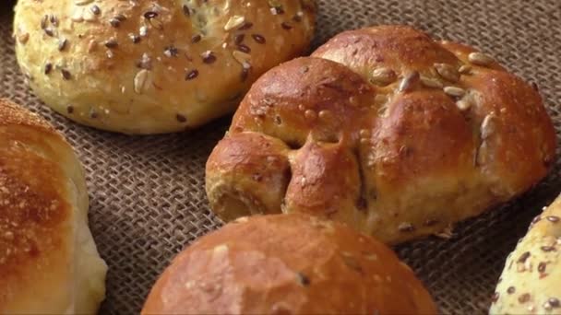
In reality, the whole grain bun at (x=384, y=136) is 6.6 centimetres wide.
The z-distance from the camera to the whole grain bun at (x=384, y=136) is 44.6 centimetres.
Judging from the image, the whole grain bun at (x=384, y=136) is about 10.5 centimetres long.
